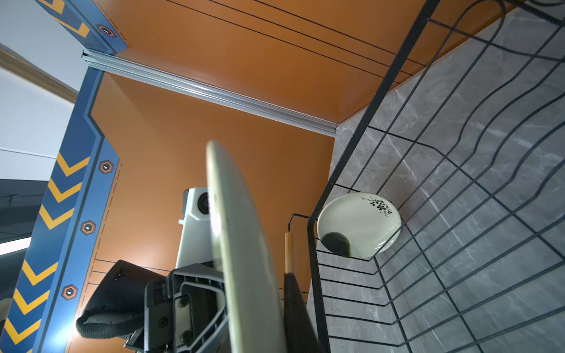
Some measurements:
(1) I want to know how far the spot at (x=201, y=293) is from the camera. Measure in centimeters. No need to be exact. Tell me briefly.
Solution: Close to 8 centimetres.
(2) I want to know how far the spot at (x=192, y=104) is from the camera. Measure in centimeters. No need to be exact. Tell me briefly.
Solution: Close to 75 centimetres.
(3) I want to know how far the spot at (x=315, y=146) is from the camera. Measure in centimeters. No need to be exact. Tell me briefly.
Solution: Close to 83 centimetres.
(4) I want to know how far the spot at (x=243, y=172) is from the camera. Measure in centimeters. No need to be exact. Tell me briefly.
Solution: Close to 77 centimetres.
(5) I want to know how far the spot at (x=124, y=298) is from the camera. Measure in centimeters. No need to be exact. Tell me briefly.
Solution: Close to 20 centimetres.
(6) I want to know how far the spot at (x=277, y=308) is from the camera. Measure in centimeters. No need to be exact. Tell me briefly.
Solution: Close to 7 centimetres.
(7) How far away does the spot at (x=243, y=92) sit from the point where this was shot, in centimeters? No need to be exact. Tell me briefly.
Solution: It's roughly 73 centimetres from the lens.
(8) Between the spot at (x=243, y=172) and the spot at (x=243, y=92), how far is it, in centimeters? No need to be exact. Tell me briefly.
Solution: About 28 centimetres.
